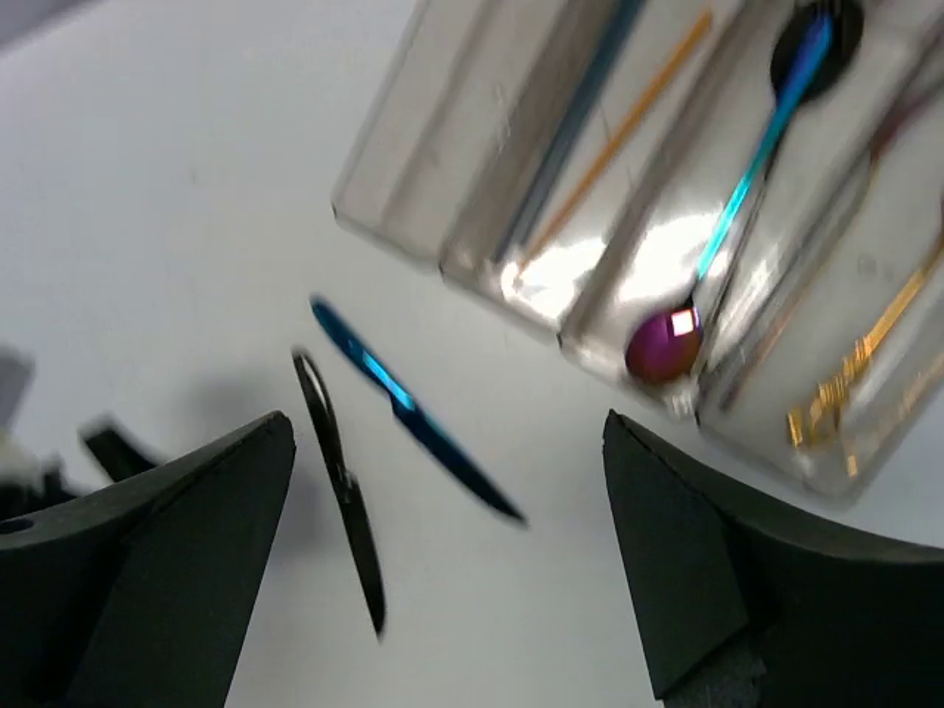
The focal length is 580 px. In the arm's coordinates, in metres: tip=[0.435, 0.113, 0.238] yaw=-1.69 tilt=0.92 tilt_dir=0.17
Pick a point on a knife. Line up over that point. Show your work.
Knife: pixel (418, 421)
Going straight down, the gripper lands at: (588, 382)
Gap right in the image ≈ -0.116 m
Gap up in the image ≈ -0.029 m
Image right, in the arm's axes = (cos(yaw), sin(yaw)) = (cos(-1.69), sin(-1.69)) = (-0.119, -0.993)
Image up, in the arm's axes = (-sin(yaw), cos(yaw)) = (0.993, -0.119)
Move = gap right × image right + gap up × image up = -0.116 × (-0.119, -0.993) + (-0.029) × (0.993, -0.119) = (-0.015, 0.119) m
Goal = tip + move = (0.435, 0.113) + (-0.015, 0.119) = (0.420, 0.232) m
Distance to move = √((-0.015)² + 0.119²) = 0.120 m
Lined up already (within 0.02 m)? 0.120 ≥ 0.02, so no
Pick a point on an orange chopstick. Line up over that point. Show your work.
Orange chopstick: pixel (699, 30)
Going straight down, the gripper lands at: (588, 382)
Gap right in the image ≈ 0.063 m
Gap up in the image ≈ 0.202 m
Image right, in the arm's axes = (cos(yaw), sin(yaw)) = (cos(-1.69), sin(-1.69)) = (-0.119, -0.993)
Image up, in the arm's axes = (-sin(yaw), cos(yaw)) = (0.993, -0.119)
Move = gap right × image right + gap up × image up = 0.063 × (-0.119, -0.993) + 0.202 × (0.993, -0.119) = (0.193, -0.087) m
Goal = tip + move = (0.435, 0.113) + (0.193, -0.087) = (0.628, 0.026) m
Distance to move = √(0.193² + (-0.087)²) = 0.212 m
Lined up already (within 0.02 m)? 0.212 ≥ 0.02, so no
